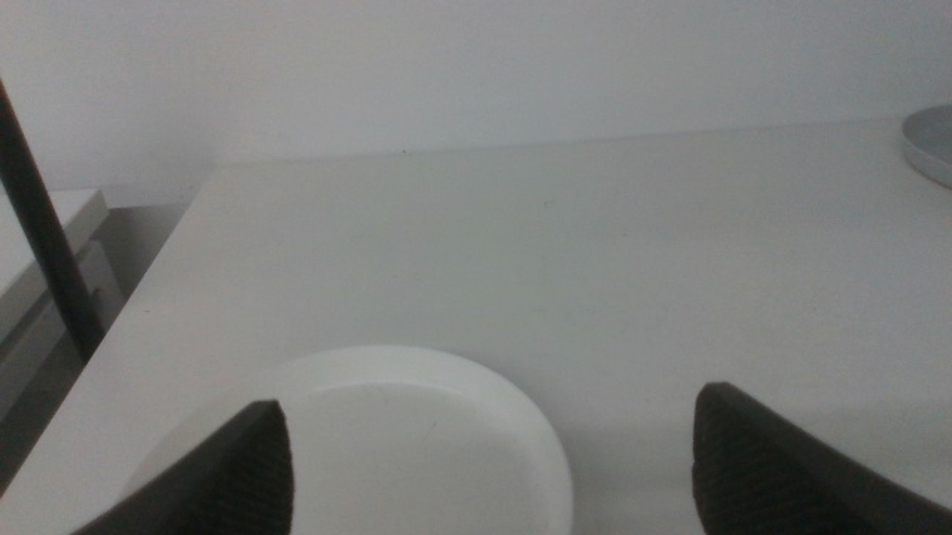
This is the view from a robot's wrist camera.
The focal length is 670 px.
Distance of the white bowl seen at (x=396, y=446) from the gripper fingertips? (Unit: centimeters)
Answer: 20.4
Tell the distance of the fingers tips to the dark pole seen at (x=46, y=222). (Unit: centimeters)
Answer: 36.8
